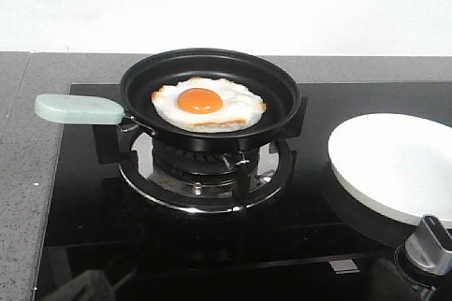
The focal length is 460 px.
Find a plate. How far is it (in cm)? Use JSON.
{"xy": [410, 167], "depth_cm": 50.0}
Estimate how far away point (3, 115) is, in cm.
51.5
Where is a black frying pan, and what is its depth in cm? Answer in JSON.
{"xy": [266, 79], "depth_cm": 46.8}
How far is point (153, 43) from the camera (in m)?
0.666
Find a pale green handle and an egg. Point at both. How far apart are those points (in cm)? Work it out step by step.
Pale green handle: pixel (68, 109), depth: about 32.2 cm
Egg: pixel (199, 105), depth: about 41.8 cm
Offset in the image plane: about 8.4 cm
Depth offset = 41.8 - 32.2 = 9.6 cm
Distance = sqrt(offset in the image plane^2 + depth offset^2) = sqrt(8.4^2 + 9.6^2) = 12.8 cm
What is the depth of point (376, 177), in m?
0.481
